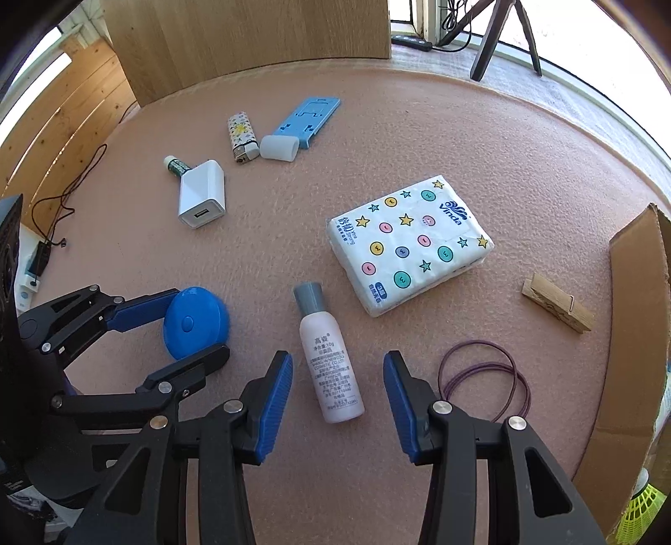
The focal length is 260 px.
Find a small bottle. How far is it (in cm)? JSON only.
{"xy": [329, 356], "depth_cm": 11.9}
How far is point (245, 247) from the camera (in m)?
0.166
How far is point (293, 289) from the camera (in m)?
0.151
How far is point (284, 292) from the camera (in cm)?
15.2
